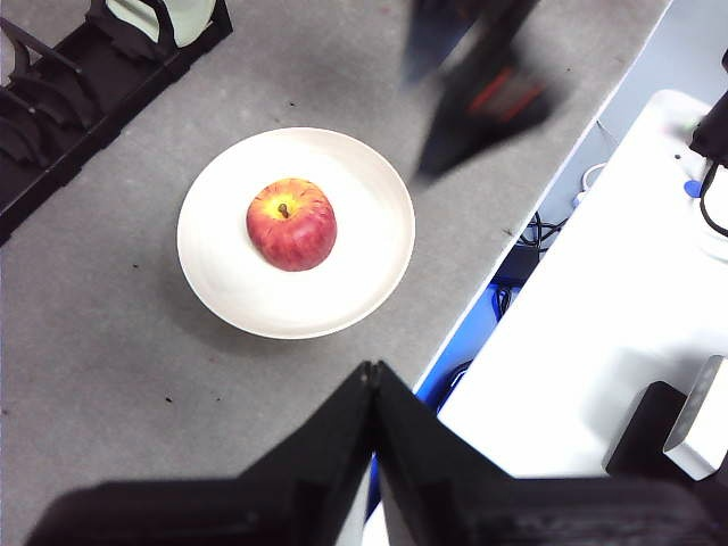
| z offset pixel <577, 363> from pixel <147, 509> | 0.36 meters. |
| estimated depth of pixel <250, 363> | 0.42 meters. |
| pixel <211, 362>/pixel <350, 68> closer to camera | Pixel <211, 362>. |
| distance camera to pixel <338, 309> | 0.42 meters. |
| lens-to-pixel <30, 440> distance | 0.39 meters. |
